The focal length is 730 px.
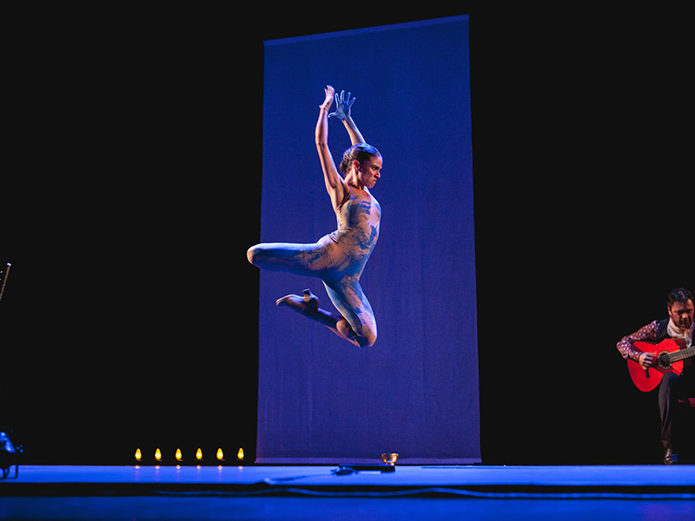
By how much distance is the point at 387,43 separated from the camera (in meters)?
6.14

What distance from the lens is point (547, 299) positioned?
217 inches

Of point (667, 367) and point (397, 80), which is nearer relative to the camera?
point (667, 367)

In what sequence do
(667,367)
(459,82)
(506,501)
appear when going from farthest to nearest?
(459,82)
(667,367)
(506,501)

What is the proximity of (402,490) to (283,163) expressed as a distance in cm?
385

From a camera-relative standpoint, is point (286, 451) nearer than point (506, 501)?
No

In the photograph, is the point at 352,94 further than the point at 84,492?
Yes

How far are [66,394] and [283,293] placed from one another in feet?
6.62

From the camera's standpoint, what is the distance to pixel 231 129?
6423mm

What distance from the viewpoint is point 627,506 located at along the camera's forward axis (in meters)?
2.60

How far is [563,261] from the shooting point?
18.1ft

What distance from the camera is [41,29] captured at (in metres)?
6.22

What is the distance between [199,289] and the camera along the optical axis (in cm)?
621

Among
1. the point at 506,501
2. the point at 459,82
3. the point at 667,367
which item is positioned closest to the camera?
the point at 506,501

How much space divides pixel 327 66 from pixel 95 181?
2.28 meters

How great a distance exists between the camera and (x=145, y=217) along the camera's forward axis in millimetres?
6384

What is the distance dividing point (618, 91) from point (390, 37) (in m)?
1.90

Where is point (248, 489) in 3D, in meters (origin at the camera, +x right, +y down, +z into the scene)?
(-0.41, 0.95, 3.05)

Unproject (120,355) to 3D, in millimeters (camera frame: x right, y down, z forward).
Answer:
(-1917, 803, 6191)

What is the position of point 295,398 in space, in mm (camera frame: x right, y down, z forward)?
(-416, 1108, 5878)

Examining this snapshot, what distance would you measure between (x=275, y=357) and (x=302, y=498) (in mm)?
3079

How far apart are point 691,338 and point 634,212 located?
1034 millimetres

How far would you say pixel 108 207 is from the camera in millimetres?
6432
